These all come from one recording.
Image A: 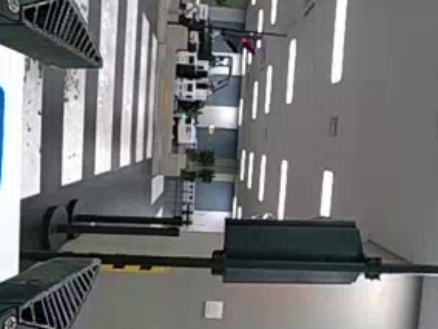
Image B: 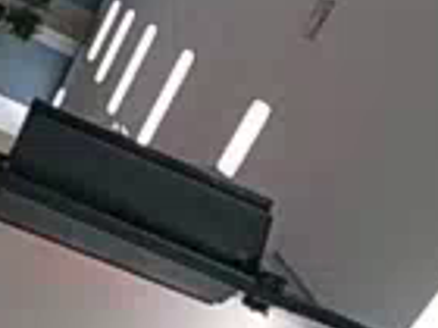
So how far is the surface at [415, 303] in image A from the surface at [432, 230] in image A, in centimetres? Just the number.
55
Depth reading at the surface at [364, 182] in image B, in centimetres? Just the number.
317
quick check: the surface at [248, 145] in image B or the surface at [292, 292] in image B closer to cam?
surface at [292, 292] in image B
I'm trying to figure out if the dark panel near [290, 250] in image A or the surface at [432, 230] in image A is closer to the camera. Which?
dark panel near [290, 250] in image A
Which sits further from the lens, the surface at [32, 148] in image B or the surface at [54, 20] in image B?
surface at [54, 20] in image B
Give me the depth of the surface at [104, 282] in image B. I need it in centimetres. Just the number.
245
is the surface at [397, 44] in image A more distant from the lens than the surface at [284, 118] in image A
Nope.
